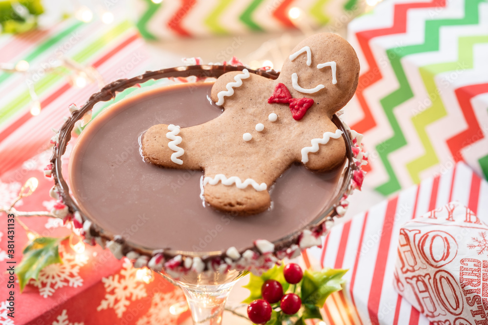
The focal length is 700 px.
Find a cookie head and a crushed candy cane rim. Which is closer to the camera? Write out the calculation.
Cookie head: pixel (322, 71), depth ≈ 27.2 cm
Crushed candy cane rim: pixel (203, 259), depth ≈ 23.1 cm
Compare the depths: 23.1 < 27.2
Closer: crushed candy cane rim
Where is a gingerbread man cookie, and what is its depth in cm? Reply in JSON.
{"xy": [265, 126], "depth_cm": 27.2}
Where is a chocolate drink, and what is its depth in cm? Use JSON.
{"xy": [178, 192], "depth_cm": 25.6}
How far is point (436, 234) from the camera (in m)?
0.312
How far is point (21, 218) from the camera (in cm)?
34.5
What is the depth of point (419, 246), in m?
0.313
